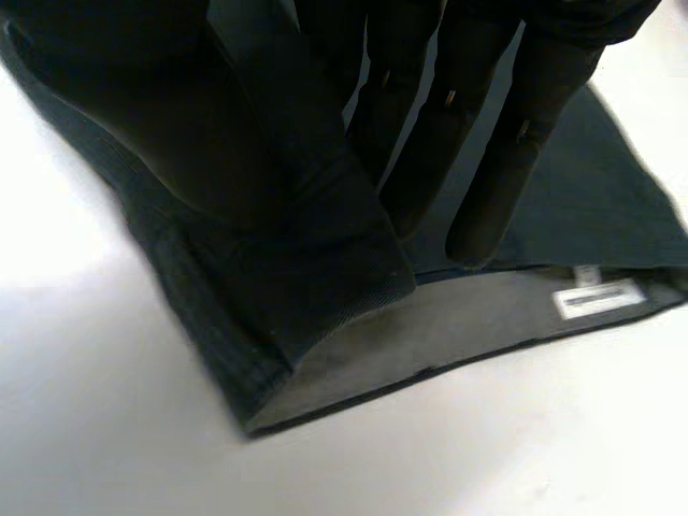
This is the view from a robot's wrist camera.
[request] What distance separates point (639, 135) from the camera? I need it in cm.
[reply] 39.2
